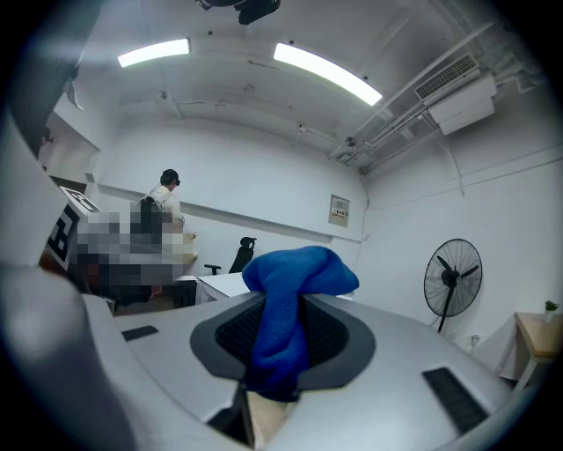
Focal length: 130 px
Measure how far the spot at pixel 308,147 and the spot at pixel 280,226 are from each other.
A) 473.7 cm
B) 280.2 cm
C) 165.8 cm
C)
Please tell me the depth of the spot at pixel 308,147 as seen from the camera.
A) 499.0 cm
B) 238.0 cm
B)
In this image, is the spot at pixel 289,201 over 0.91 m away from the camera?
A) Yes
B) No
A)
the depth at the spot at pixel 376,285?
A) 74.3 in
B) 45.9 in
A)
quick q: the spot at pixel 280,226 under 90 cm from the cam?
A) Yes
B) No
B)
